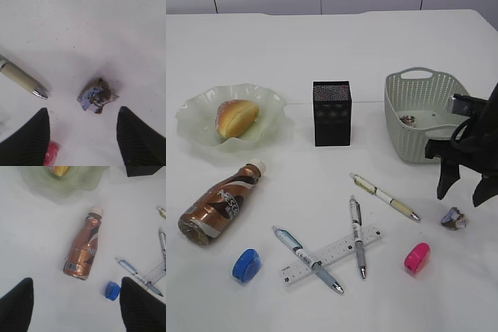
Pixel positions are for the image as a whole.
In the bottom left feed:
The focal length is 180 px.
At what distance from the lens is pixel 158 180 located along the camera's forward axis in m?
0.469

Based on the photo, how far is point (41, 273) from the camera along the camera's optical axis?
1.319 ft

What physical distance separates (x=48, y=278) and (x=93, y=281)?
106 mm

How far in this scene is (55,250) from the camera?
410mm

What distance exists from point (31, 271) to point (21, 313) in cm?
31.4

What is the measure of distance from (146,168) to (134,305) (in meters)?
0.404

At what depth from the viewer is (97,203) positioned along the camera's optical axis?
17.14 inches

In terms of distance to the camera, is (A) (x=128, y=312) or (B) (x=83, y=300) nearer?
(A) (x=128, y=312)

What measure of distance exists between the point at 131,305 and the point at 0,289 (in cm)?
35.5

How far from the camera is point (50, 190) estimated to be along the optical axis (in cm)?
41.5

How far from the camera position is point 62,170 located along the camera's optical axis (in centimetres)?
37.6

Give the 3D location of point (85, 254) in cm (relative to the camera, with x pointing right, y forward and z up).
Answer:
(0.5, 36.6, -1.1)

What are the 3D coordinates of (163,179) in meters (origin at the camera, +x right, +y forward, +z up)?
(0.209, 0.471, 0.181)

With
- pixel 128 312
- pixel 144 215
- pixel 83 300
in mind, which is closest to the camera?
pixel 128 312

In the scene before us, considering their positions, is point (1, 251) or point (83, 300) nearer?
point (1, 251)

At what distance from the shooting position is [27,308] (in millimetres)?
105

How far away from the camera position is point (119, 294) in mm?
422

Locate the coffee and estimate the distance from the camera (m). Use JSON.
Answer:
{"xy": [83, 251], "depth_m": 0.366}
